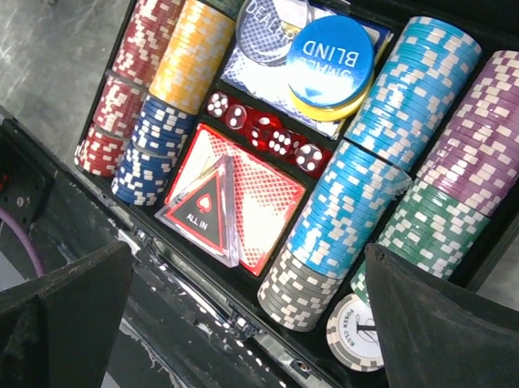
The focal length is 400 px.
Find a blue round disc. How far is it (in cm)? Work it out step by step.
Position in the image: (330, 57)
Endpoints: (330, 16), (330, 107)
Size in pixels = 107 − 16 = 91 px
Real size ≈ 4.9 cm
Distance = focal length × real size / size in pixels = 400 × 4.9 / 91 = 21.5 cm
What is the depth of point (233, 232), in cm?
25.5
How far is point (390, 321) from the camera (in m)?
0.116
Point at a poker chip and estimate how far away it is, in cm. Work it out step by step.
Position in the image: (352, 334)
Endpoints: (343, 298), (360, 372)
Size in pixels = √((360 − 343)² + (372 − 298)²) = 76 px
Real size ≈ 3.9 cm
Distance = focal length × real size / size in pixels = 400 × 3.9 / 76 = 20.5 cm
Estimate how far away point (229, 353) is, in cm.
29.5
